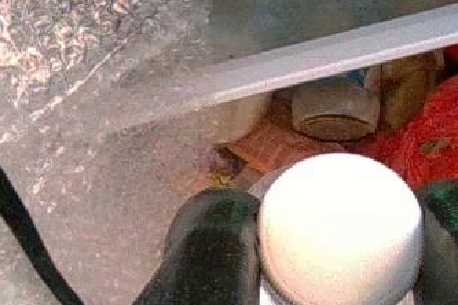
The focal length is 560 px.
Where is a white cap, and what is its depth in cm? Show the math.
Pixel: (339, 219)
Edges: (259, 239), (421, 239)
Size in pixels = 421 - 259 = 162 px
True size ~ 2.6 cm
Distance from the camera = focal length * true size / size in pixels = 560 * 2.6 / 162 = 9.0 cm
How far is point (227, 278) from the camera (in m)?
0.072
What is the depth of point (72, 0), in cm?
24.1
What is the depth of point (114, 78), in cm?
25.6
